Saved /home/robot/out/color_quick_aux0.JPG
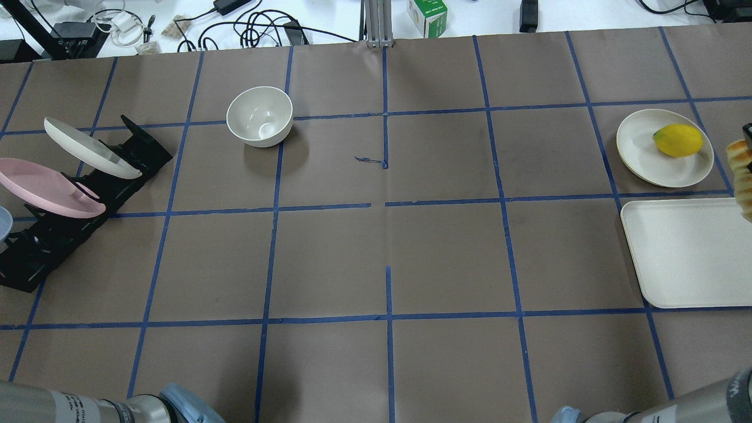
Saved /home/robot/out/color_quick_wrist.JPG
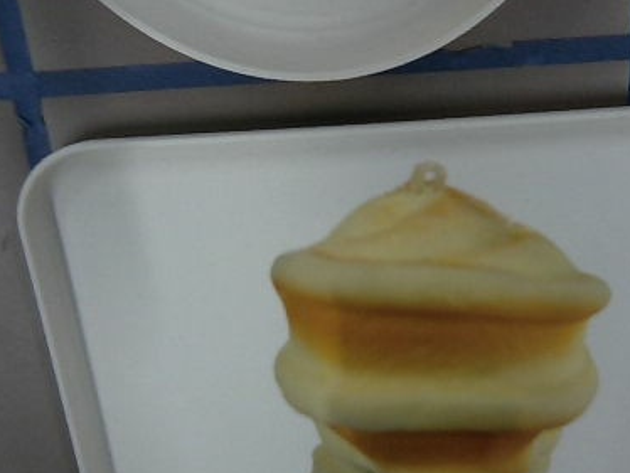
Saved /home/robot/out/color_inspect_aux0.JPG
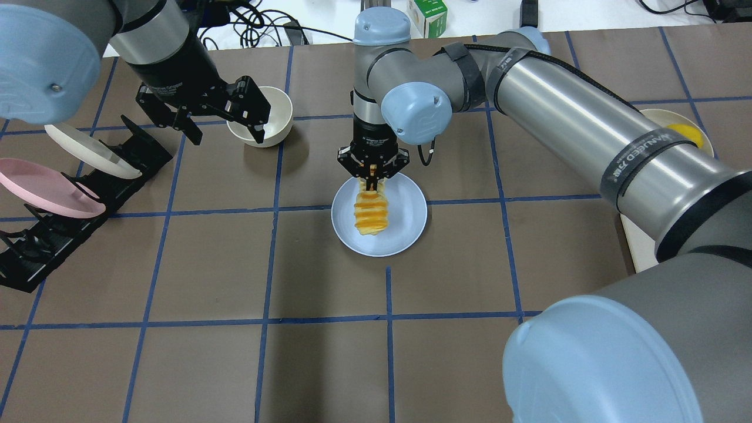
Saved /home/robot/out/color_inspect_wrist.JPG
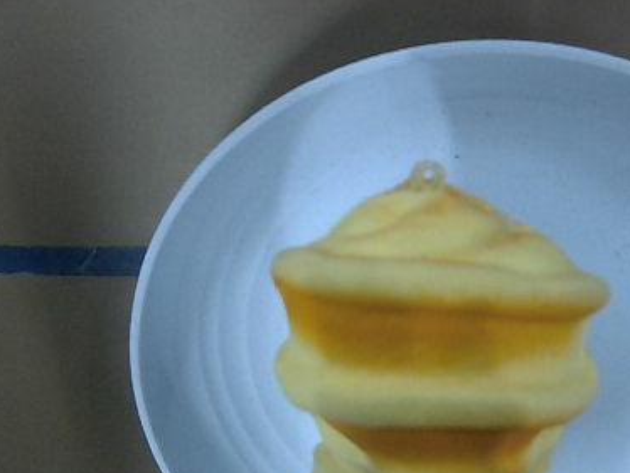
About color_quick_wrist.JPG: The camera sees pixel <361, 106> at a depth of 304 mm.
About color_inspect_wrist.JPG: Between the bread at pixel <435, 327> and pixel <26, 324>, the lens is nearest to the bread at pixel <435, 327>.
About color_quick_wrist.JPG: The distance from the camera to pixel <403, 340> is 119 mm.
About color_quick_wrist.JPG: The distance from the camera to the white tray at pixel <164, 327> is 343 mm.
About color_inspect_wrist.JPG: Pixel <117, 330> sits 260 mm from the camera.
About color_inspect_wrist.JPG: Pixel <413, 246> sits 120 mm from the camera.
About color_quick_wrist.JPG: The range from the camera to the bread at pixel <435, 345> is 118 mm.
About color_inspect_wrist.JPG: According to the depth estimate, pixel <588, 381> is 123 mm from the camera.
